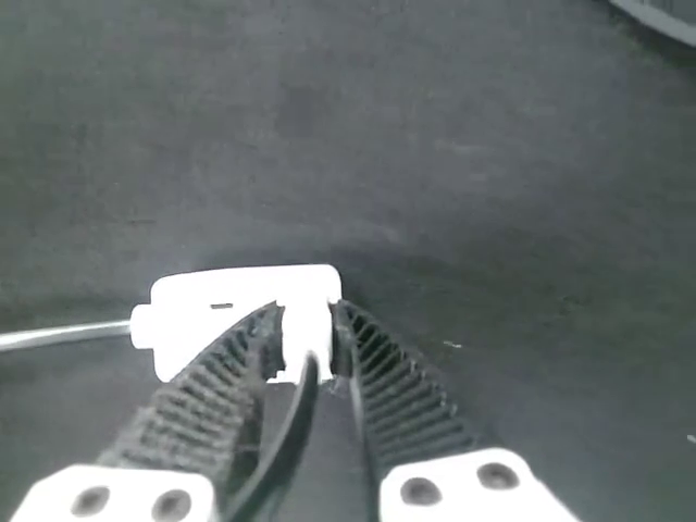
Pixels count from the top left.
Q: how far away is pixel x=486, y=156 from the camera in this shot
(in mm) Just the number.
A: 127
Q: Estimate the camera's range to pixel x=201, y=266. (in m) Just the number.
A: 0.138
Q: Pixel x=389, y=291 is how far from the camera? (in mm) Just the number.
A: 134
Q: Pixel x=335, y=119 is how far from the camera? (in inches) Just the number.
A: 5.1
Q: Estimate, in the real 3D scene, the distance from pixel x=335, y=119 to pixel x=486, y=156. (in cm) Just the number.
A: 4.0
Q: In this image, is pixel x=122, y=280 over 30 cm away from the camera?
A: no
